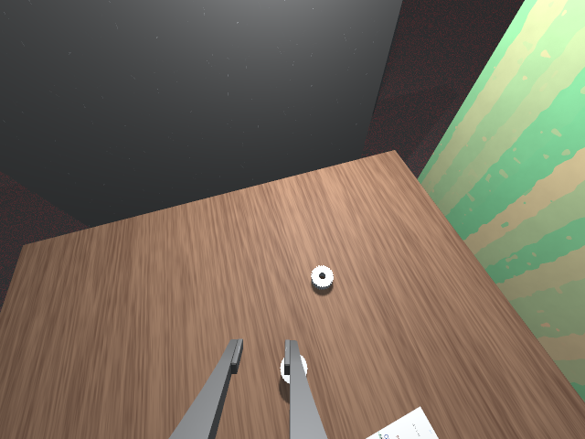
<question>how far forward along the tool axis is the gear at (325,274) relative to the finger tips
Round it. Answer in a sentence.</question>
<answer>The fingertips would draw even with the gear at (325,274) after a forward move of 11 inches.</answer>
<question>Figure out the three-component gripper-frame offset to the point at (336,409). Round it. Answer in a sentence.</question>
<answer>To land the fingertips on the point at (336,409), translate the gripper 3 inches right, 10 inches down and 6 inches forward.</answer>
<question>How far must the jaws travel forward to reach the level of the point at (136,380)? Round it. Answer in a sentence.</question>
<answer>In the pointing direction, the distance still to close between the jaws and the point at (136,380) is 8 inches.</answer>
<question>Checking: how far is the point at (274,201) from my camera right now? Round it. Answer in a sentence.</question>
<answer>The point at (274,201) lies at roughly 21 inches from the camera.</answer>
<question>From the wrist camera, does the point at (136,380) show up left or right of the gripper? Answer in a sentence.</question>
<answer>Aligning the TCP with the point at (136,380) requires a shift to the left.</answer>
